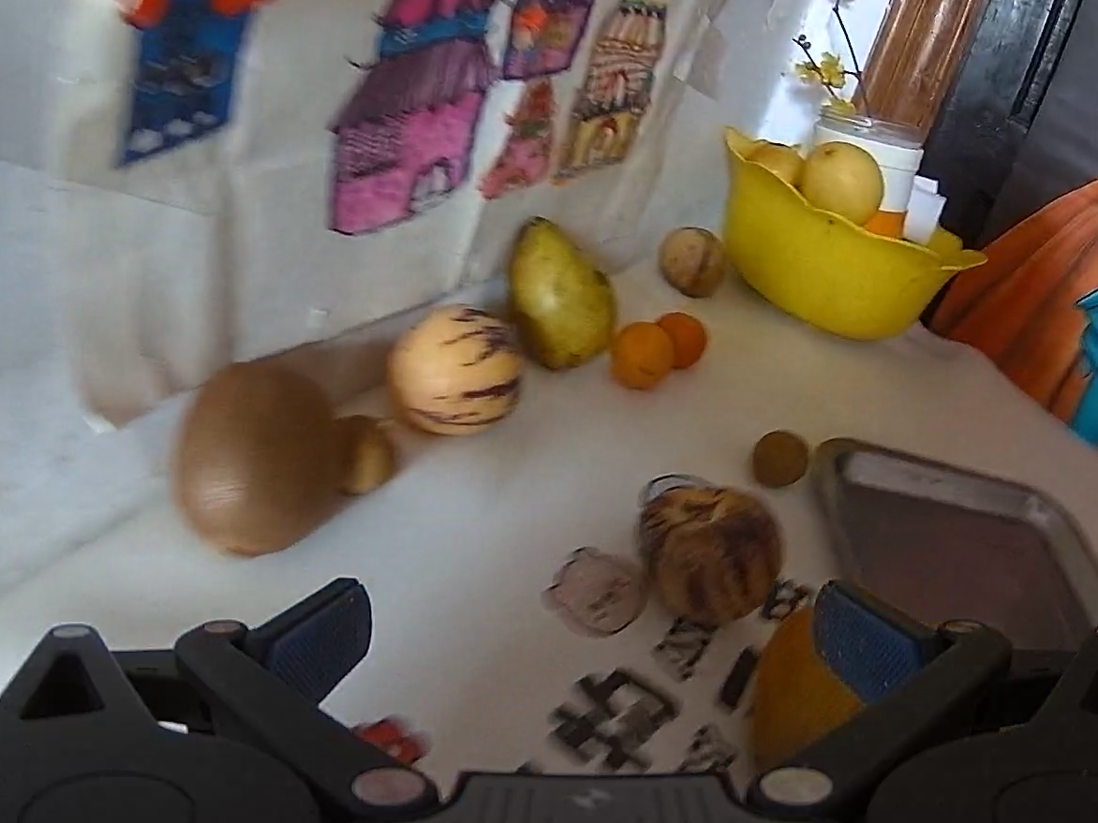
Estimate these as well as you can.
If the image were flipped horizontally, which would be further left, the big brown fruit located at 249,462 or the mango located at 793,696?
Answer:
the mango
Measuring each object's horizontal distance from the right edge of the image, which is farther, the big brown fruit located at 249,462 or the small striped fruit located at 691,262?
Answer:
the big brown fruit
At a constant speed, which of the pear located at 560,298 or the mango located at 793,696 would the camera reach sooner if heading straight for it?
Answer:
the mango
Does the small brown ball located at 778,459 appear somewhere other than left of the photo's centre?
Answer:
yes
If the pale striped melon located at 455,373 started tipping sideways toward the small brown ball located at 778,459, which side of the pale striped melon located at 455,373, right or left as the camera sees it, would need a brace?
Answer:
right
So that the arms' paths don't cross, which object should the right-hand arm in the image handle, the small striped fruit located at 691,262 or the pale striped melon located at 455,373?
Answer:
the small striped fruit
